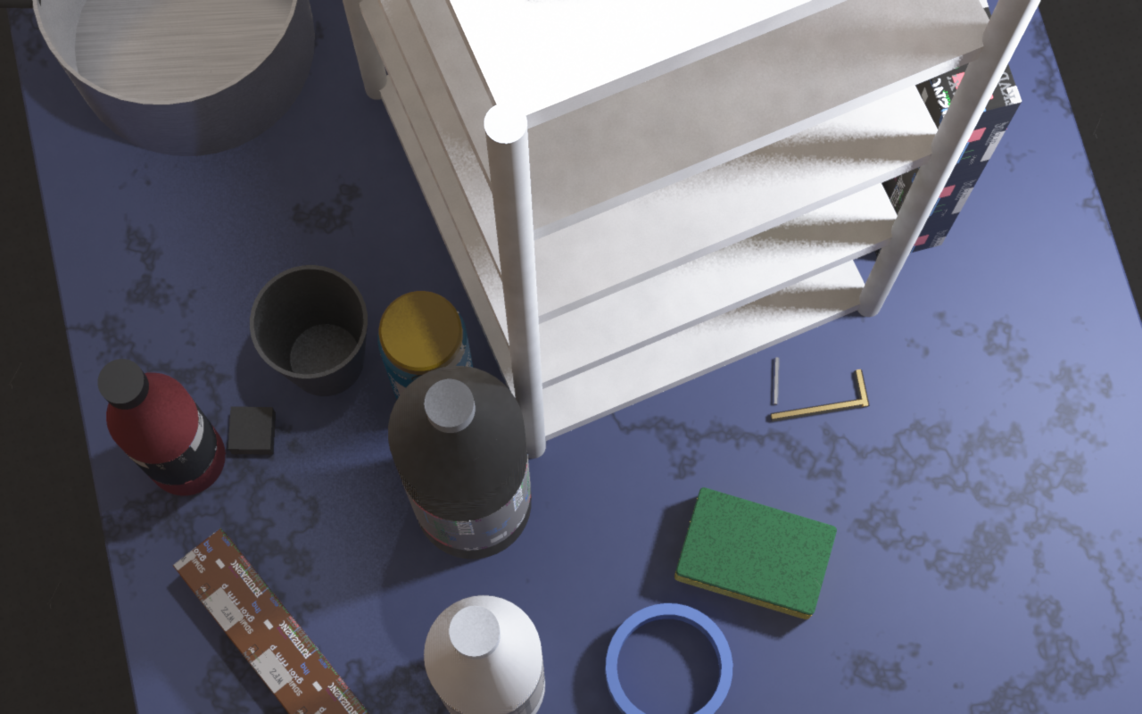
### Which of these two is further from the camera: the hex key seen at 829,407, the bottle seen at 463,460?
The hex key.

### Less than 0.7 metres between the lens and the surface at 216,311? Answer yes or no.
No.

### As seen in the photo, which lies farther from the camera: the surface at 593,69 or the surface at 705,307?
The surface at 705,307.

